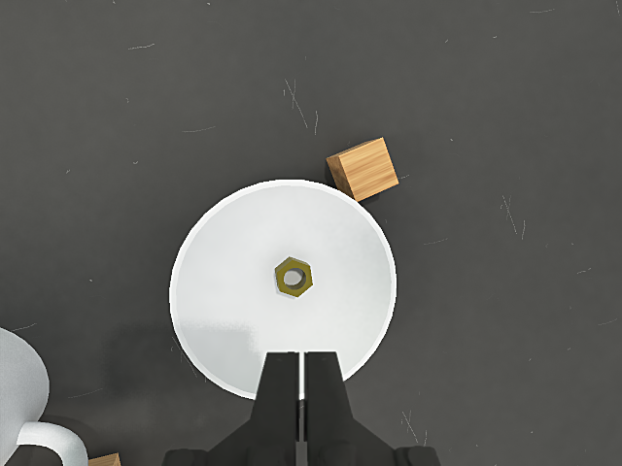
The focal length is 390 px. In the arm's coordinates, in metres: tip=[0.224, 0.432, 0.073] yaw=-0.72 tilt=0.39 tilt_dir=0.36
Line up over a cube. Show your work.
Cube: pixel (362, 170)
Going straight down, the gripper lands at: (258, 265)
Error right in the image ≈ 0.054 m
Error up in the image ≈ 0.054 m
Image right, in the arm's axes = (cos(yaw), sin(yaw)) = (cos(-0.72), sin(-0.72)) = (0.752, -0.659)
Image up, in the arm's axes = (-sin(yaw), cos(yaw)) = (0.659, 0.752)
Move = error right · image right + error up · image up = 0.054 · (0.752, -0.659) + 0.054 · (0.659, 0.752) = (0.076, 0.005) m
Target = tip + move = (0.224, 0.432) + (0.076, 0.005) = (0.300, 0.437) m
Length of the move = √(0.076² + 0.005²) = 0.076 m
Lined up before the move (within 0.02 m)? 0.076 ≥ 0.02, so no
